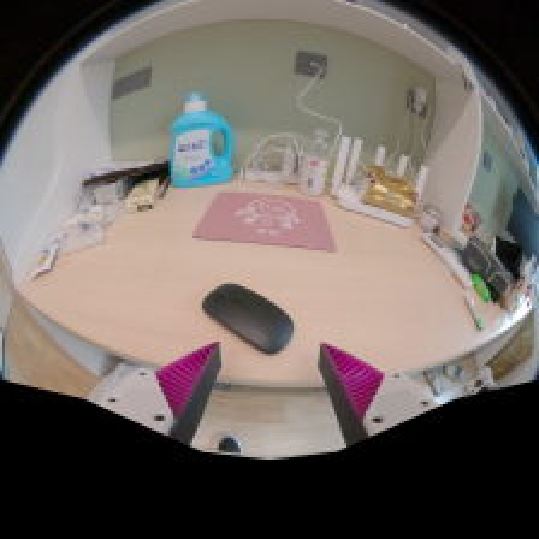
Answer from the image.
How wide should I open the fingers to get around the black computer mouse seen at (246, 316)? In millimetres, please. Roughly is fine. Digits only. 53
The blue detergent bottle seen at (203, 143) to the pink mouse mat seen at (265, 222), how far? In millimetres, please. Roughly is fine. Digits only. 286
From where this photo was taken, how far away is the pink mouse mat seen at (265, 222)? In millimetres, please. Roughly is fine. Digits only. 410
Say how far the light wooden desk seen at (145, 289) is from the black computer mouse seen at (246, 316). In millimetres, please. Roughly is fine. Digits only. 155
